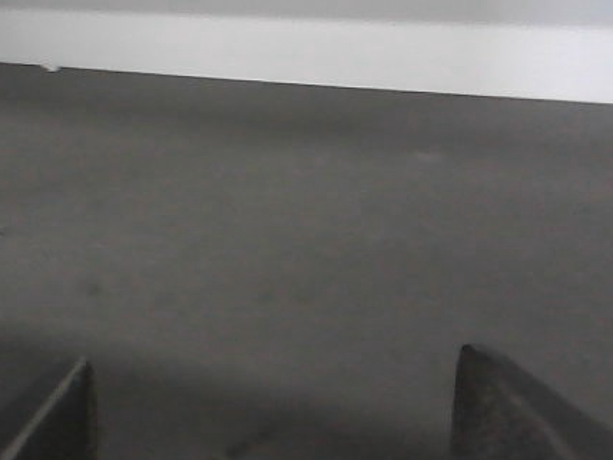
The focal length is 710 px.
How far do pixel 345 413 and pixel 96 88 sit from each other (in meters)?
0.61

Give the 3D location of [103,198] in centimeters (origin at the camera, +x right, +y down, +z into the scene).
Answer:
(-17.0, -2.7, 58.7)

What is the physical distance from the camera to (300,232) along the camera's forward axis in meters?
0.52

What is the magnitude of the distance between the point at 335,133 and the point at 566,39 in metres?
0.24

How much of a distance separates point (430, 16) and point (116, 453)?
54.2 centimetres

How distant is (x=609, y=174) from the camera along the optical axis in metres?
0.57

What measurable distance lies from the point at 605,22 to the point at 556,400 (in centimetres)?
65.6

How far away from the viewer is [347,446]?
1.137 ft

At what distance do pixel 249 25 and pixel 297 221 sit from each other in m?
0.34

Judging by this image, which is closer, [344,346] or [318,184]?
[344,346]

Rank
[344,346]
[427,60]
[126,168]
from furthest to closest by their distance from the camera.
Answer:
1. [427,60]
2. [126,168]
3. [344,346]

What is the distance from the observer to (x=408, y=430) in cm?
35.4

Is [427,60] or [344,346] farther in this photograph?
[427,60]

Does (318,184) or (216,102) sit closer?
(318,184)

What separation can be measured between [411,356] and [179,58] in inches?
22.41

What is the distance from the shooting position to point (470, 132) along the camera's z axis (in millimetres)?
659

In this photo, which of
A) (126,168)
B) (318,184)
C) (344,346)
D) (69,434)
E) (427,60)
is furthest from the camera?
(427,60)

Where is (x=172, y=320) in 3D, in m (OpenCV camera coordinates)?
(-0.083, 0.056, 0.438)

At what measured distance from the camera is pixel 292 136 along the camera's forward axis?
677mm

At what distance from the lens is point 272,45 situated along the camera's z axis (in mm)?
798

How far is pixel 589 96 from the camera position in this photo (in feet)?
2.32

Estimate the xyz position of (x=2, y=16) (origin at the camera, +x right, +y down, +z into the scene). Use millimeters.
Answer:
(-398, -280, 910)

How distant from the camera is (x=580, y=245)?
0.49m
